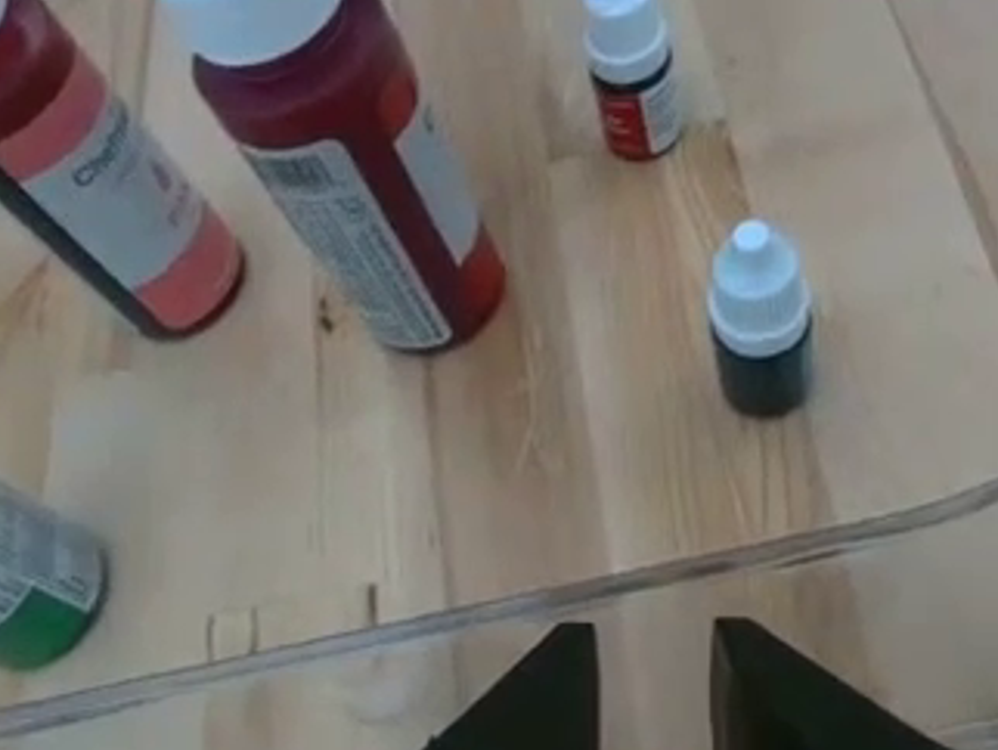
[INFO] foreground pick, the small dark bottle seen at column 760, row 299 vs the small white-capped bottle seen at column 630, row 51: small dark bottle
[INFO] width of the small dark bottle seen at column 760, row 299 (centimetres): 1.8
[INFO] measured distance the small dark bottle seen at column 760, row 299 to the small white-capped bottle seen at column 630, row 51 (centimetres): 7.5
